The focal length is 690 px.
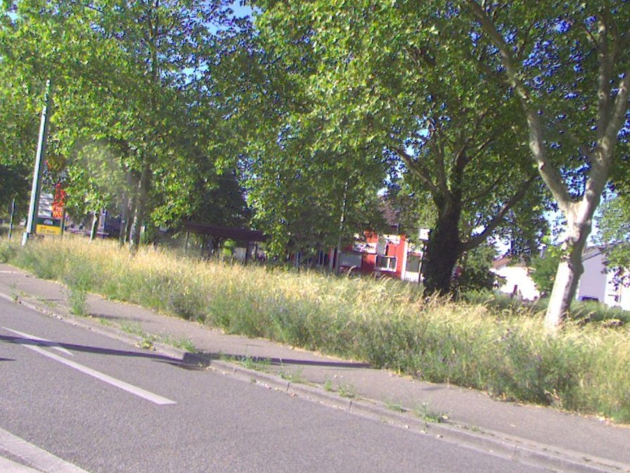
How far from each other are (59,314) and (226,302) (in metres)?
3.28

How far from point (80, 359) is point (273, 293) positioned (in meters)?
4.80

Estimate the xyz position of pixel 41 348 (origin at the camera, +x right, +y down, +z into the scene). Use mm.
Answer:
(-3796, 1491, 9212)

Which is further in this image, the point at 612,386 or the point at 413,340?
the point at 413,340

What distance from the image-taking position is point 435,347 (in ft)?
34.2

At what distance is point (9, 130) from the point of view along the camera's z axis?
125 ft

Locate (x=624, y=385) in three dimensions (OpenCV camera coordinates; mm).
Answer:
(4039, 1892, 9320)

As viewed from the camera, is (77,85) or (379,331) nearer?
(379,331)

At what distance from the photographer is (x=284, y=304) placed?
1169cm

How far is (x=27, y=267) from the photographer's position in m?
20.9

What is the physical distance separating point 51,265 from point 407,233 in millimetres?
40068

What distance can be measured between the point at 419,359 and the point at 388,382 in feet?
2.83

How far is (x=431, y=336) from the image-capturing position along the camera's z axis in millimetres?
10683

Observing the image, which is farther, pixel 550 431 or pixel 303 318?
pixel 303 318

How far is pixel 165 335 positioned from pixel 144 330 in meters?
0.38

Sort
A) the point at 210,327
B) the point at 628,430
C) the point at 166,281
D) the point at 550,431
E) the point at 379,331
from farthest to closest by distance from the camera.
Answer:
the point at 166,281 → the point at 210,327 → the point at 379,331 → the point at 628,430 → the point at 550,431

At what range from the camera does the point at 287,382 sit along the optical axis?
8.92m

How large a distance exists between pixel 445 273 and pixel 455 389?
1966 centimetres

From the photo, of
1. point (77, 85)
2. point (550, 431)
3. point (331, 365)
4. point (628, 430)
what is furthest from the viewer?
point (77, 85)

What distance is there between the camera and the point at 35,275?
769 inches

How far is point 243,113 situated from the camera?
88.9 ft

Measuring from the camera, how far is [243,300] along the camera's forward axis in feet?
42.7

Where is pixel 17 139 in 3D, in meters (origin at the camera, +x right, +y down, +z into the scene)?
(-17.01, -5.33, 38.23)
